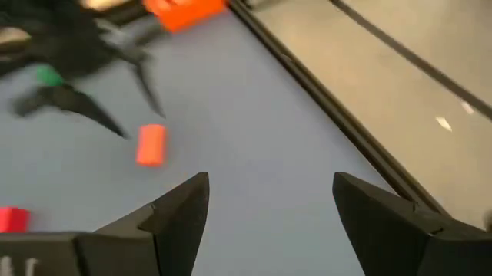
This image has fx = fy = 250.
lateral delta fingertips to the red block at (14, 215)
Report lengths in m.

Left: 0.308 m.

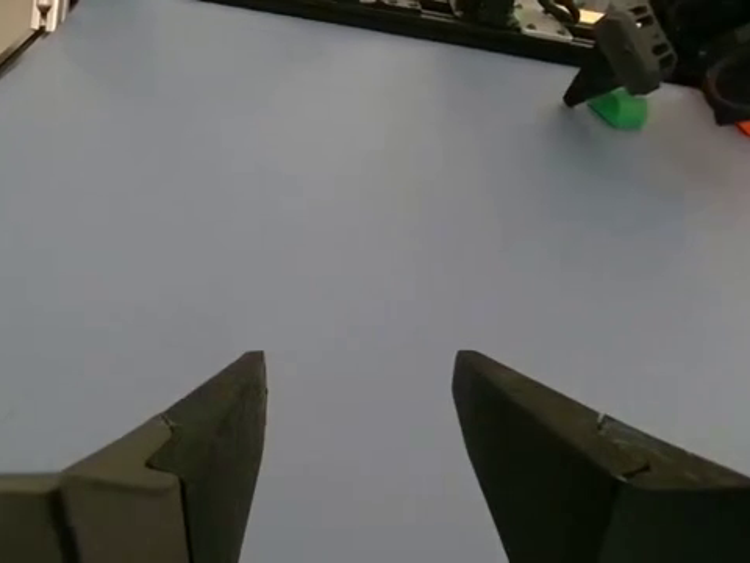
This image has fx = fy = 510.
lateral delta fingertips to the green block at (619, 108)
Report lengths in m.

Right: 0.233 m.

